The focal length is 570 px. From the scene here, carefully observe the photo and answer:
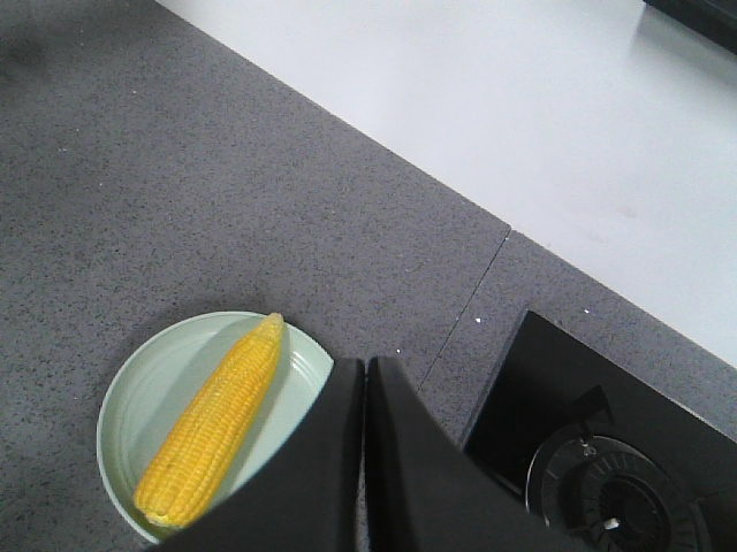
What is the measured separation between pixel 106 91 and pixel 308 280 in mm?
319

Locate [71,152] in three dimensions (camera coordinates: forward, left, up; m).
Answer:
(0.575, 0.296, 0.109)

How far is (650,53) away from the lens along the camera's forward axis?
0.503 meters

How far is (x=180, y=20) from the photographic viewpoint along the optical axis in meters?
0.745

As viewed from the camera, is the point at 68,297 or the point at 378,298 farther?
the point at 378,298

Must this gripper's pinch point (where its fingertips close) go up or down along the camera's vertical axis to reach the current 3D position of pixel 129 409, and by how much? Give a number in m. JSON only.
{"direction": "down", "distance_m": 0.084}

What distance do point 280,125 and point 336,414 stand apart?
632 millimetres

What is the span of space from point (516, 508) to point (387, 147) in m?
0.673

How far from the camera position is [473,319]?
0.603 metres

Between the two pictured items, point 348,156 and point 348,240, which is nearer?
point 348,240

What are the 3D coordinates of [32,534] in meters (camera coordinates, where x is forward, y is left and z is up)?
(0.384, 0.224, -0.184)

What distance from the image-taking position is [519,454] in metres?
0.523

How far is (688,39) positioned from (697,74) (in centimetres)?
3.2

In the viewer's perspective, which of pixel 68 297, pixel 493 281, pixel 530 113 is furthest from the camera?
pixel 493 281

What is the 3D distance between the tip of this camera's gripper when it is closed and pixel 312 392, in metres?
0.386

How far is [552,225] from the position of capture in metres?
0.669

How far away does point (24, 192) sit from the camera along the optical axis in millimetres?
532

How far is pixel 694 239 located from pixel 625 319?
0.122 metres

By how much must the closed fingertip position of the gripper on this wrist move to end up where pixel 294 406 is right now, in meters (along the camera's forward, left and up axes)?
(0.363, 0.062, -0.094)

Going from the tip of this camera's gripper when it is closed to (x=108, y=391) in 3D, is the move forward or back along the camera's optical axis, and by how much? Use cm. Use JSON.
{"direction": "forward", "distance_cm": 30.7}

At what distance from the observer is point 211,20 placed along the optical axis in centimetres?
73.1

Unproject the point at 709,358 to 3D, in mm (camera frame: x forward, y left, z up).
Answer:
(663, -395, -113)

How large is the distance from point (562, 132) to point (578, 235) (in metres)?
0.131

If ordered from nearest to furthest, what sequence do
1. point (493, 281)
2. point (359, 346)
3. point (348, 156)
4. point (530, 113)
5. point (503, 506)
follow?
1. point (503, 506)
2. point (359, 346)
3. point (530, 113)
4. point (493, 281)
5. point (348, 156)

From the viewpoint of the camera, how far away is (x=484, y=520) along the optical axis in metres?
0.064

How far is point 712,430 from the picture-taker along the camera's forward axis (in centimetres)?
60.1

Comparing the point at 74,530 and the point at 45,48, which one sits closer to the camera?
the point at 74,530
